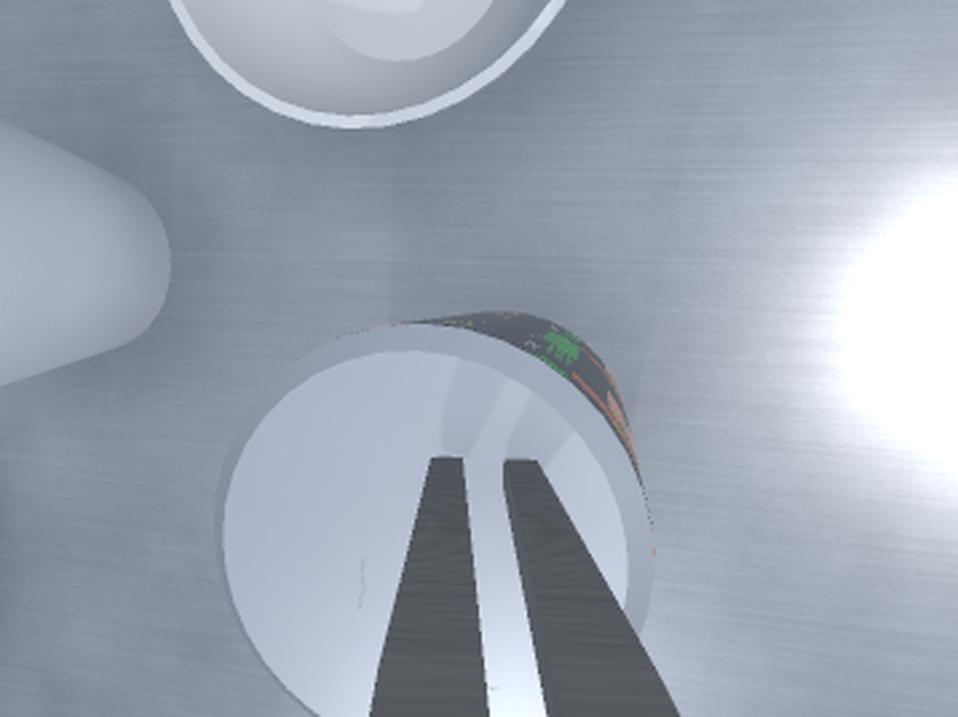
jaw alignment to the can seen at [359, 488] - 1.9 cm left; 0.6 cm down
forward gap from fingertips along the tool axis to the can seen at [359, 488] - 0.5 cm
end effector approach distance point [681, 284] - 10.5 cm
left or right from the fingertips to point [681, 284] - right
